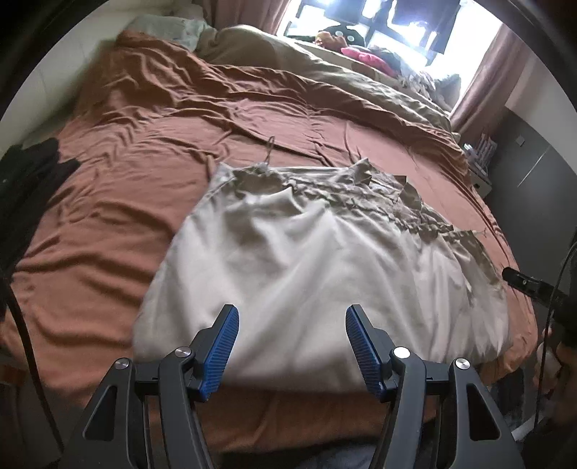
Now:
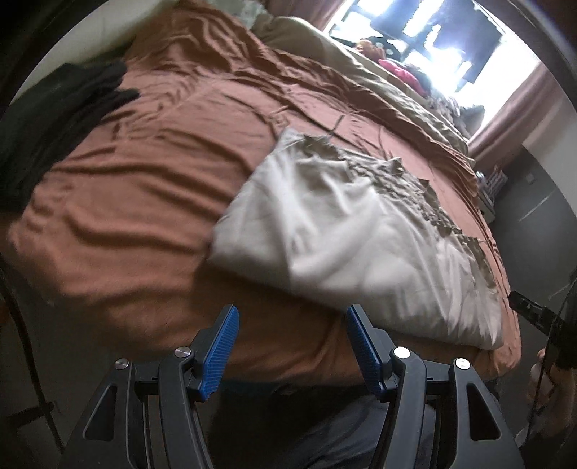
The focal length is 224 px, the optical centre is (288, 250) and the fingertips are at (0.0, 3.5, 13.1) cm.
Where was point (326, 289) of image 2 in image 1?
[246, 378]
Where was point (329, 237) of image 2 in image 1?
[257, 307]
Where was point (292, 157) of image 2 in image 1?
[218, 206]
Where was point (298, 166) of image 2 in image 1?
[225, 217]
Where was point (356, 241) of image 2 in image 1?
[291, 304]
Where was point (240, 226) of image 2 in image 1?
[153, 322]
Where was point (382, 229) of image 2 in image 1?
[335, 270]
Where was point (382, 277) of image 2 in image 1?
[326, 344]
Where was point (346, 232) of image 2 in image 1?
[280, 293]
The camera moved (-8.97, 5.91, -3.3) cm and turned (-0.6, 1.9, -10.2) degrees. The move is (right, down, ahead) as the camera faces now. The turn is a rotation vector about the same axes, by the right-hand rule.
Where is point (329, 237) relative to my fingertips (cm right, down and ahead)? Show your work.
Same point in image 1: (257, 307)
Lens distortion: small
Corrected for the turn = (257, 307) rotated by (0.6, -1.9, 10.2) degrees = (240, 298)
Disparity in x = 240 - 329 = -89 px
Pixels from centre = 240 - 288 = -48 px
Depth = (focal length * move right - pixels from centre * move ahead) / disparity = (224 * (-8.97) - (-48) * (-3.3)) / (-89) = (-2009.28 - 158.4) / (-89) = -2167.68 / (-89) = 24.4 cm
Right of the camera = (x - centre x) * depth / focal length = (329 - 288) * 24.4 / 224 = 4.5 cm
Down from the camera = (y - centre y) * depth / focal length = (237 - 250) * 24.4 / 224 = -1.4 cm
Offset = (right, down, depth) - fingertips = (4.5, -1.4, 24.4) - (0.0, 3.5, 13.1) = (4.5, -4.9, 11.3) cm
Between the fingers? no
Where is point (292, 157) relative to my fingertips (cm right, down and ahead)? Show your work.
Same point in image 1: (218, 206)
Lens distortion: small
Corrected for the turn = (218, 206) rotated by (0.6, -1.9, 10.2) degrees = (219, 191)
Disparity in x = 219 - 292 = -73 px
Pixels from centre = 219 - 288 = -69 px
Depth = (focal length * move right - pixels from centre * move ahead) / disparity = (224 * (-8.97) - (-69) * (-3.3)) / (-73) = (-2009.28 - 227.7) / (-73) = -2236.98 / (-73) = 30.6 cm
Right of the camera ~ 0.5 cm
Down from the camera ~ -13.6 cm
Offset = (right, down, depth) - fingertips = (0.5, -13.6, 30.6) - (0.0, 3.5, 13.1) = (0.5, -17.1, 17.5) cm
Between the fingers? no
